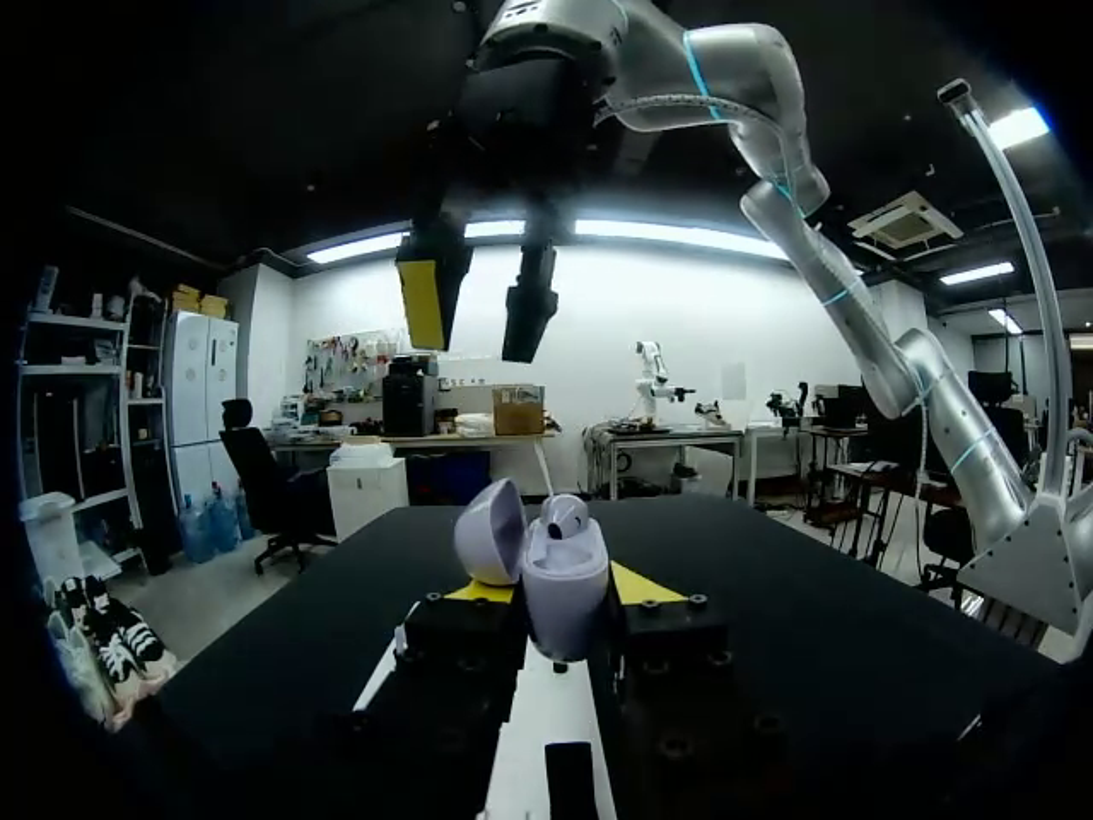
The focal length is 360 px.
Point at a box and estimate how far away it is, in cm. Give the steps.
Position in the image: (518, 402)
Endpoints: (519, 385), (519, 434)
Size in pixels = 434 − 385 = 49 px
Physical size ≈ 34.5 cm
Distance from the camera = focal length × physical size ÷ size in pixels = 360 × 34.5 ÷ 49 = 253.5 cm
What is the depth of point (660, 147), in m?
2.302
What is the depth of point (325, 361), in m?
2.920
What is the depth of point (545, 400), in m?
3.083
